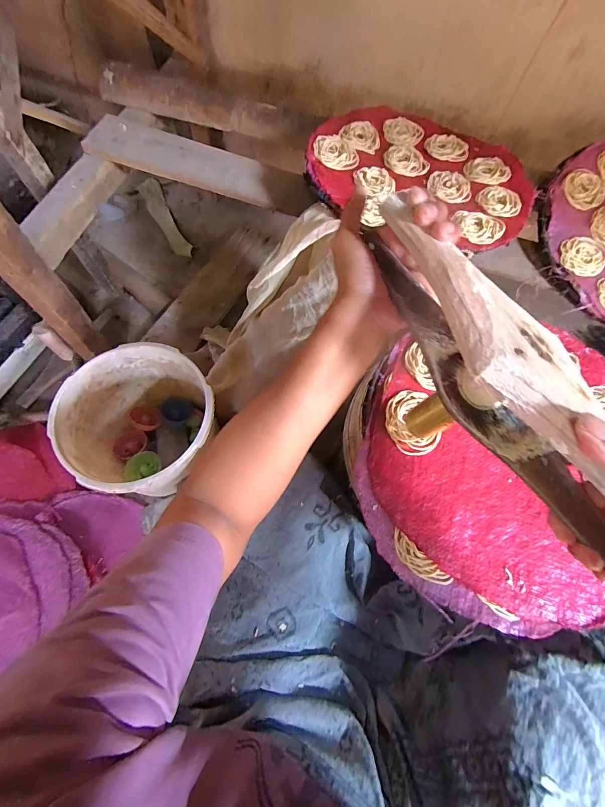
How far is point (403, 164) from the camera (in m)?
0.540
